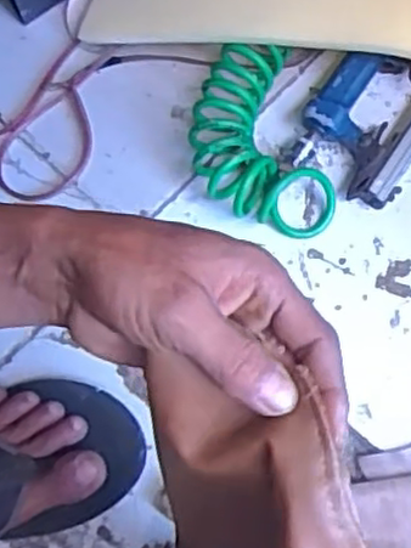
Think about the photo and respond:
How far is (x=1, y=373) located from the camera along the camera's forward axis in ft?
2.212

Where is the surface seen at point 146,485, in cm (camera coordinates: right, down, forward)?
(-4.2, 15.5, 63.0)

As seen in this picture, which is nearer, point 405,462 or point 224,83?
point 405,462

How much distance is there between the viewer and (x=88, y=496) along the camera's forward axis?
61.4 centimetres

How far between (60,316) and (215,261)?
0.081 m

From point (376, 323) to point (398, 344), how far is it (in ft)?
0.079

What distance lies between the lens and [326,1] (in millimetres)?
647

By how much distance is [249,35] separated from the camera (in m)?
0.675

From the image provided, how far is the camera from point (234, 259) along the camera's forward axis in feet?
1.164

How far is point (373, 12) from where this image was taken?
0.645m

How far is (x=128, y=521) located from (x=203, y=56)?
1.324 ft

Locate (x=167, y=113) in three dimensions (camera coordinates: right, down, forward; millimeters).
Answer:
(-36, -149, 736)

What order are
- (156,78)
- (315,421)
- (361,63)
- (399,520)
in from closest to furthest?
1. (315,421)
2. (399,520)
3. (361,63)
4. (156,78)

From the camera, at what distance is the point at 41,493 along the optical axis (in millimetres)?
607

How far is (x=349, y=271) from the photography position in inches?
26.25

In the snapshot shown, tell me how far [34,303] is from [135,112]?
1.309 ft

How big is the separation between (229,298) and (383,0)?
1.323ft

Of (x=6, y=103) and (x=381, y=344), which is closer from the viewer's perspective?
(x=381, y=344)

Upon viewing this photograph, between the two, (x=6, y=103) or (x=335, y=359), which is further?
(x=6, y=103)

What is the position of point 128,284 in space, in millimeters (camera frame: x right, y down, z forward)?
(-31, 4, 338)

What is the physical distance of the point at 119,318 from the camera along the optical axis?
0.341 m

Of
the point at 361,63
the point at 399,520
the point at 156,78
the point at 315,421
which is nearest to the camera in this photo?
the point at 315,421

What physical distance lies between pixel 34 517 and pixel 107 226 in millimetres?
341
